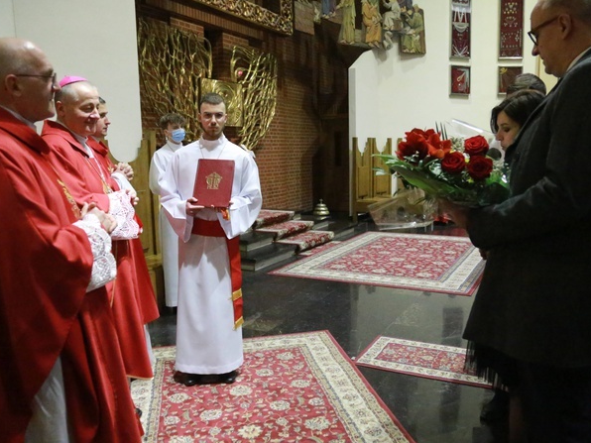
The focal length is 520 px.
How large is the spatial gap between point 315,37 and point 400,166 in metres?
9.65

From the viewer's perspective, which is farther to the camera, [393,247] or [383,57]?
[383,57]

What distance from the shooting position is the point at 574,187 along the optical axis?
1394 millimetres

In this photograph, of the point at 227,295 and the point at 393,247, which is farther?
the point at 393,247

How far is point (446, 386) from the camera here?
3.05m

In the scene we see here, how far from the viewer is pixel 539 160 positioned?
1.56 m

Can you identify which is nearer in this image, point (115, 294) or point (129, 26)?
point (115, 294)

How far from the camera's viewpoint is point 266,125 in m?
9.04

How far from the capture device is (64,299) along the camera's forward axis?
5.14 ft

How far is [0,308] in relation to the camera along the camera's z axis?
1524 mm

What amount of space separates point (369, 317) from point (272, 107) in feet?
18.4

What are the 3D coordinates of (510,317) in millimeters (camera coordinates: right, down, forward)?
(681, 305, 1616)

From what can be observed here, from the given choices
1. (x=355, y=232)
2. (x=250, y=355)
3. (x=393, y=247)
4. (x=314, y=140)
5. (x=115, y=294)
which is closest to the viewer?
(x=115, y=294)

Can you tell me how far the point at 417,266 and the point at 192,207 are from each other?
386 cm

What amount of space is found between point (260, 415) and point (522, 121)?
6.54ft

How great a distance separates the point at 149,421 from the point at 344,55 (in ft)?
30.0

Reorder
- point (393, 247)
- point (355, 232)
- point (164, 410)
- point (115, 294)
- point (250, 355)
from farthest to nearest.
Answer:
point (355, 232)
point (393, 247)
point (250, 355)
point (164, 410)
point (115, 294)

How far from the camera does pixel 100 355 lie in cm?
174

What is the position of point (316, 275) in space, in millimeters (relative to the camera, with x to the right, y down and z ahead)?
(246, 613, 5903)

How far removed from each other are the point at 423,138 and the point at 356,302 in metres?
3.21

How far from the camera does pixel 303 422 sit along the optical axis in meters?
2.67

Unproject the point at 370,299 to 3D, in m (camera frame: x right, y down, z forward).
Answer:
(0.72, 0.75, 4.92)

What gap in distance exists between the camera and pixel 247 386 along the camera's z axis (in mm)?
3138
